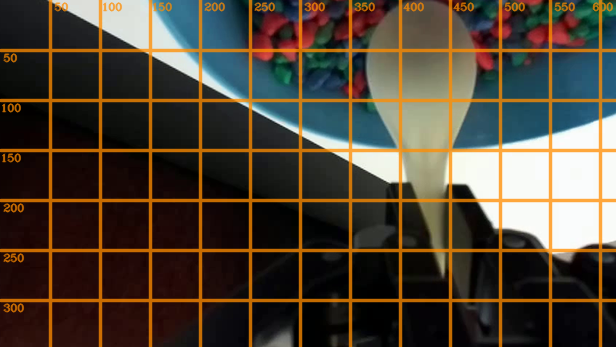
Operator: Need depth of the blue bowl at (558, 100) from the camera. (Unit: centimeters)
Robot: 19.0
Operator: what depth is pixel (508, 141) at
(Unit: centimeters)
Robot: 19.8
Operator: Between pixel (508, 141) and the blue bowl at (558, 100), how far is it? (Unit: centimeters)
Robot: 2.3
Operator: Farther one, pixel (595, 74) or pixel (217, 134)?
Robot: pixel (217, 134)
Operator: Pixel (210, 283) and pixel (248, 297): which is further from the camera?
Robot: pixel (210, 283)
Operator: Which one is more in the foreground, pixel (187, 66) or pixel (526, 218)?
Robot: pixel (187, 66)
